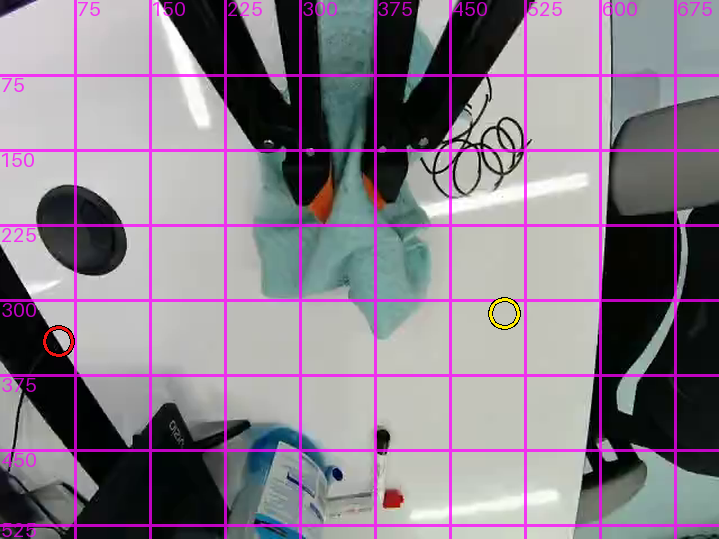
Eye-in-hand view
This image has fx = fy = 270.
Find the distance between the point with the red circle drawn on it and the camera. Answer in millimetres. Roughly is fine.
299
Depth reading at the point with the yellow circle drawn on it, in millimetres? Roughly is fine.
287
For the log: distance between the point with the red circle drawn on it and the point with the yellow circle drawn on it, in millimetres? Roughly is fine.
502
